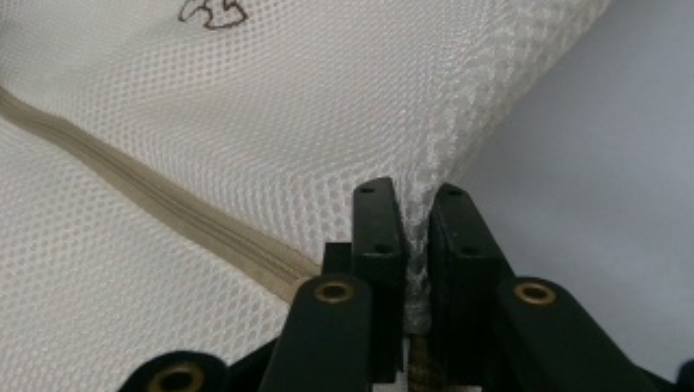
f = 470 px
What's the distance between the spot at (647, 206) and the zipper @ (157, 202) in m?
=> 0.178 m
Tell me which of the spot at (317, 29) and the spot at (647, 206) is more distant from the lens.
=> The spot at (317, 29)
Tell me the depth offset from the spot at (452, 332) to the spot at (207, 105). Measure in m.
=> 0.131 m
distance camera the zipper @ (157, 202)
Measure in m.
=> 0.197 m
Need depth of the spot at (525, 291) from the camera. Measure in m.
=> 0.072 m
